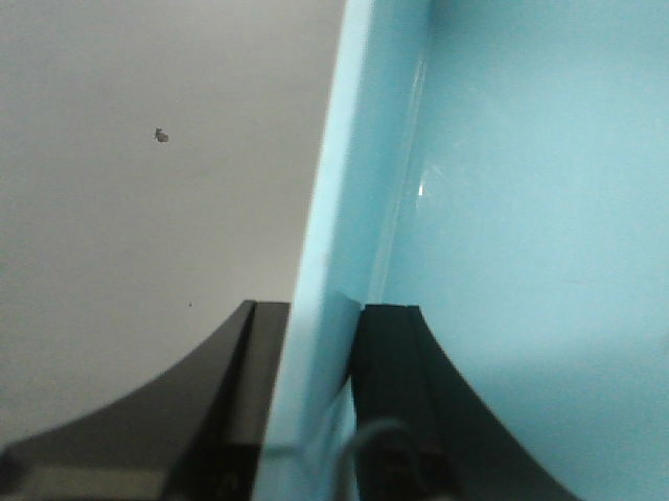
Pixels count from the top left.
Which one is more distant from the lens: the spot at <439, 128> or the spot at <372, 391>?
the spot at <439, 128>
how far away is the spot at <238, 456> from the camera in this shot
approx. 7.8 centimetres
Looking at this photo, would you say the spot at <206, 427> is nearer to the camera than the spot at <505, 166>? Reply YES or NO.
YES
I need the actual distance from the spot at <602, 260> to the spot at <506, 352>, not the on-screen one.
approx. 4.5 centimetres
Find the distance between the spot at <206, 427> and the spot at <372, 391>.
approx. 2.8 centimetres
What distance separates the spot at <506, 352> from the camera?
approx. 18.3 centimetres
